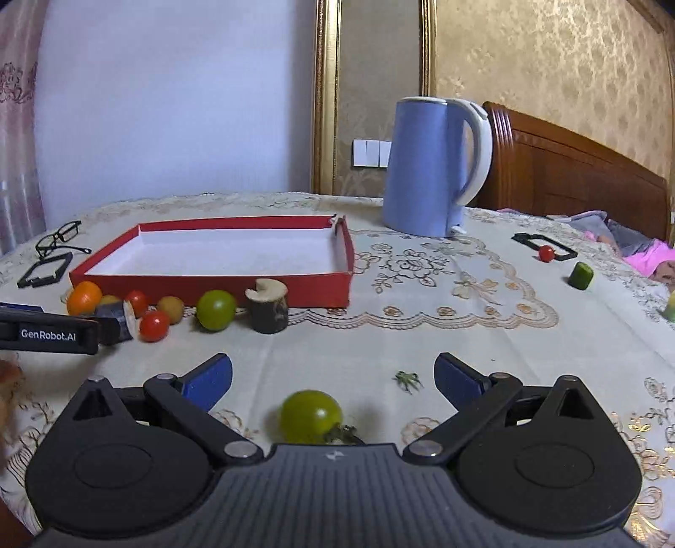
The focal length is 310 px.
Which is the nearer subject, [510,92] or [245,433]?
[245,433]

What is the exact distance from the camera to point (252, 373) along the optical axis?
20.9 centimetres

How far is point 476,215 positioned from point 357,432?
0.63 metres

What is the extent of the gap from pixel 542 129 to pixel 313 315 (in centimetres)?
128.2

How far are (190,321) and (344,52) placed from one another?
96.5 cm

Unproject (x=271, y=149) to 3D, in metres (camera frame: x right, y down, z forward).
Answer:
(-0.212, -0.451, 1.005)

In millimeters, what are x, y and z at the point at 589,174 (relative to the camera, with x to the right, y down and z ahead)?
(1181, -490, 1034)

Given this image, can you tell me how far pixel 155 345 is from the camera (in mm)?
226

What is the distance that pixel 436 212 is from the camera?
18.80 inches

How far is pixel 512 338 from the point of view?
24.8 cm

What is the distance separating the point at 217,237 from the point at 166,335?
232mm

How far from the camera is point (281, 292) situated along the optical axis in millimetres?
251

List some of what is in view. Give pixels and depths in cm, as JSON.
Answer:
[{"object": "red tomato", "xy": [546, 253], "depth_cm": 41.4}, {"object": "green tomato", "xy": [311, 415], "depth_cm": 14.7}, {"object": "blue kettle", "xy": [435, 166], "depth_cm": 45.1}, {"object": "stem", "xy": [407, 379], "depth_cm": 20.5}]

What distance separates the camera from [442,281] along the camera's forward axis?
1.133 ft

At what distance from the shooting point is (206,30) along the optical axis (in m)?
0.78

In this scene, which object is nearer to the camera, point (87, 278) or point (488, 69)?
point (87, 278)

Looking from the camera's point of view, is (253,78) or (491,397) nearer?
(491,397)

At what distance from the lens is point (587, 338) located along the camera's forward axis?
0.24 m
